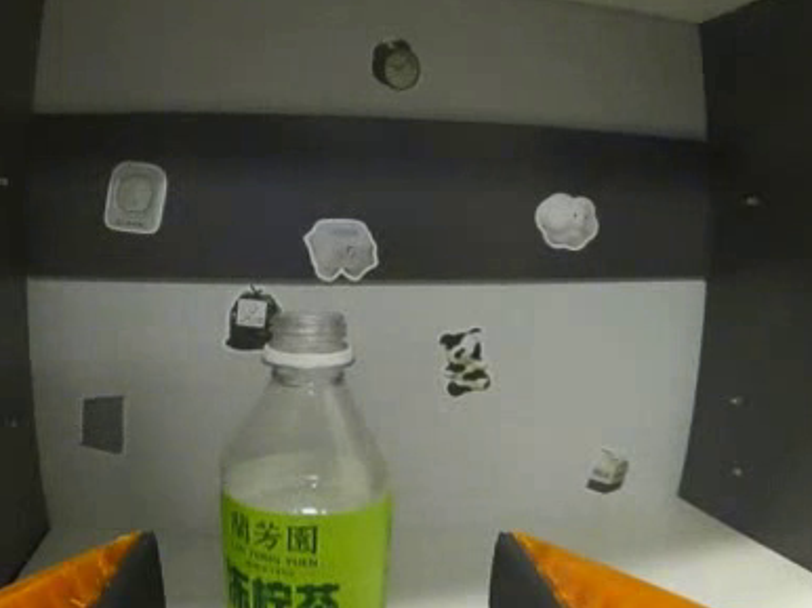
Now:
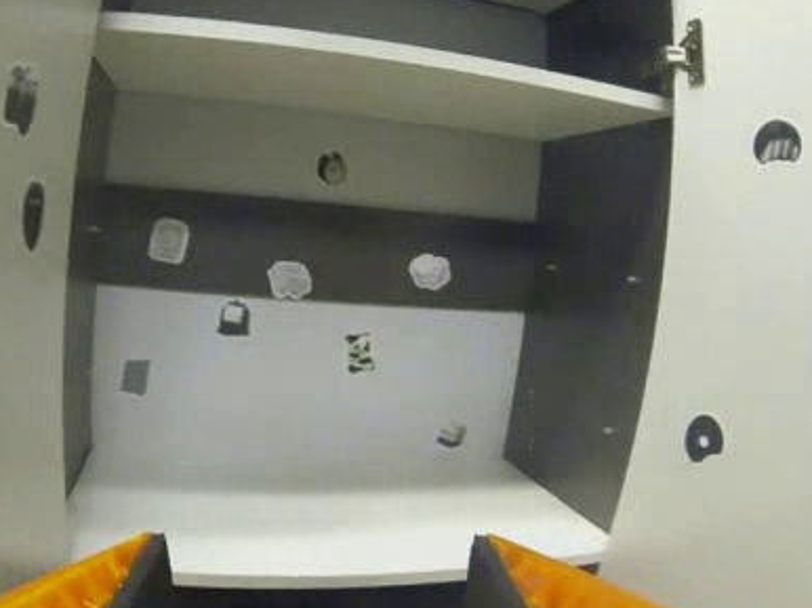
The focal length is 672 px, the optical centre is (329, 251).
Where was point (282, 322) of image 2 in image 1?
[335, 322]
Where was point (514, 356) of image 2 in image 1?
[694, 346]
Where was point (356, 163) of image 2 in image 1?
[433, 54]
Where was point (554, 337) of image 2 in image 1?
[765, 309]
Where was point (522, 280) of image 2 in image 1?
[697, 229]
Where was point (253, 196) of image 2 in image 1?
[270, 116]
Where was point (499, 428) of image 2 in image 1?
[676, 456]
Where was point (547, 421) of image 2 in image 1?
[769, 444]
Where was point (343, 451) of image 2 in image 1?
[448, 518]
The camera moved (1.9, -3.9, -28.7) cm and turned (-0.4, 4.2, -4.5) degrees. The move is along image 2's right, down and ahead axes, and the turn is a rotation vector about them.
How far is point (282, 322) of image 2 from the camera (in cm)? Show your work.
Same point in image 1: (335, 322)
Lens distortion: too large to triangulate
Estimated depth ≈ 71.2 cm
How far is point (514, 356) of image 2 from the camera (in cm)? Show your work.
Same point in image 1: (694, 346)
Lens distortion: too large to triangulate
Estimated depth ≈ 76.6 cm
